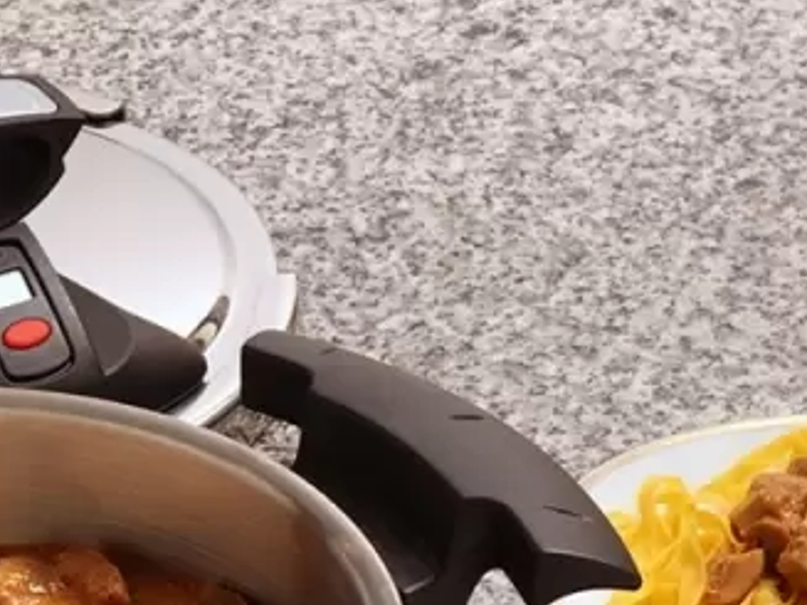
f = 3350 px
Of the black pot handle at (435, 487) and the control panel on lid, the one sitting further away is the control panel on lid.
Of the spot at pixel (583, 393) and the spot at pixel (512, 97), the one sitting further away is the spot at pixel (512, 97).
The distance from the black pot handle at (435, 487) to the control panel on lid at (13, 312) is thirty-two centimetres.
The spot at pixel (783, 329) and the spot at pixel (512, 97) sit about twenty-four centimetres from each other.
The estimated depth of the spot at pixel (783, 329) from the camera is one hundred thirty centimetres.
From where the picture was taken, the spot at pixel (544, 304) is about one hundred thirty centimetres away.
Between the spot at pixel (583, 393) and the spot at pixel (544, 304), the distance is seven centimetres.
